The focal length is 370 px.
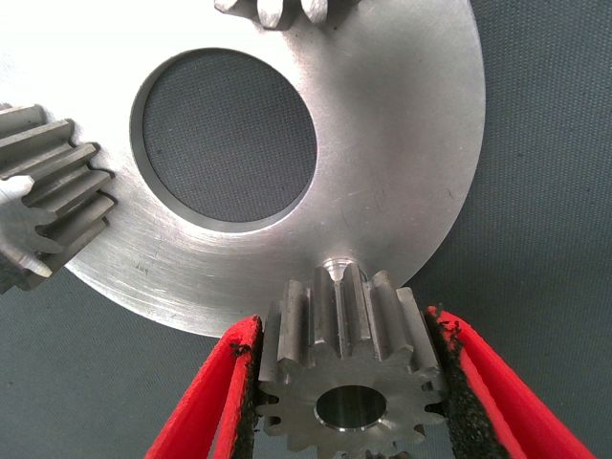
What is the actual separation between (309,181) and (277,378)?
0.055 m

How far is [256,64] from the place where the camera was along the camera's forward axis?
94 mm

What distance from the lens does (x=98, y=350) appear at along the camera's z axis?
14.7 cm

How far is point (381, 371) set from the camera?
74 mm

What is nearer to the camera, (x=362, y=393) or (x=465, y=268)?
(x=362, y=393)

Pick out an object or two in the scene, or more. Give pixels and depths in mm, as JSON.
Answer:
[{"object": "round plate", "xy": [403, 143], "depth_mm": 97}, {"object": "smaller gear", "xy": [349, 368], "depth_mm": 73}]

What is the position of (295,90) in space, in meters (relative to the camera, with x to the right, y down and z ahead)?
(-0.004, -0.035, 0.096)

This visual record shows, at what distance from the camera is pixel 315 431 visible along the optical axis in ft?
0.272

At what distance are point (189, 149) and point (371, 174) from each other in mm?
52

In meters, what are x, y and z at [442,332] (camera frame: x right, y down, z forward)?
(0.028, 0.024, 0.080)

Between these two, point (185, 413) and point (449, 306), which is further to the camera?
point (449, 306)

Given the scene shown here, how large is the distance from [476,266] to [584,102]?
56 mm

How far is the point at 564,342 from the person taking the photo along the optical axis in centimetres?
13.9

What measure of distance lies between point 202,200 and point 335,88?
0.170ft

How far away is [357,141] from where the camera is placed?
0.097m

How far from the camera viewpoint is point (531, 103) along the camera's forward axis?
0.098 meters

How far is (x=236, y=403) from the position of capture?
65mm

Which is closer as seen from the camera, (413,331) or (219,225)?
(413,331)
